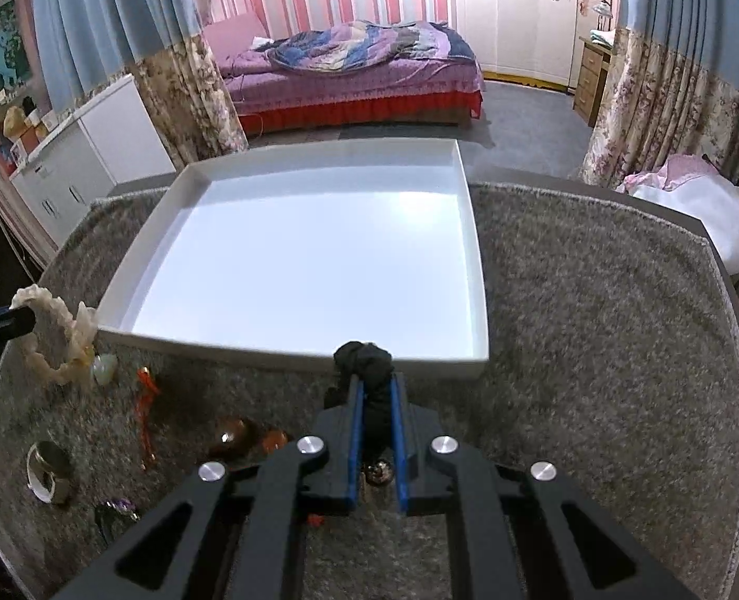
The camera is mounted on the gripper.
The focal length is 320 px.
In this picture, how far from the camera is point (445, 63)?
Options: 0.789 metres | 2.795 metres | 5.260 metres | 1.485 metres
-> 1.485 metres
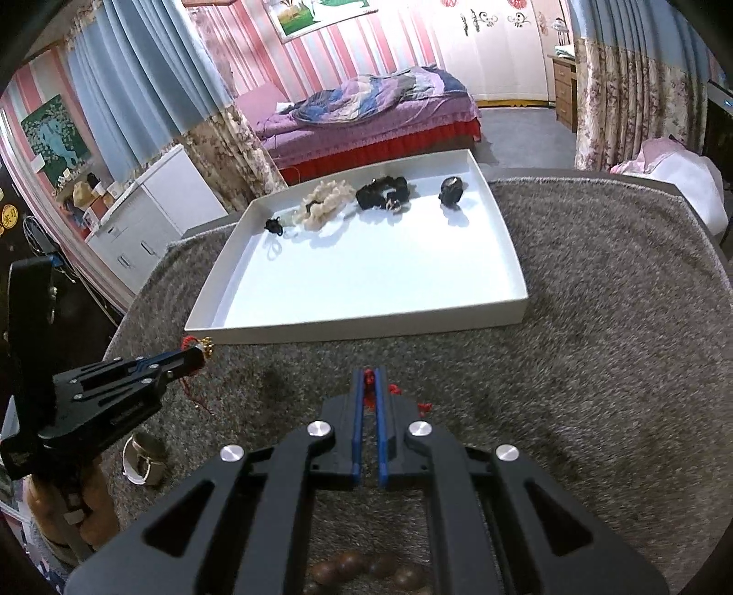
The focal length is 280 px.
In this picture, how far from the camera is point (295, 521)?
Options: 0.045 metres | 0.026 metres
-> 0.045 metres
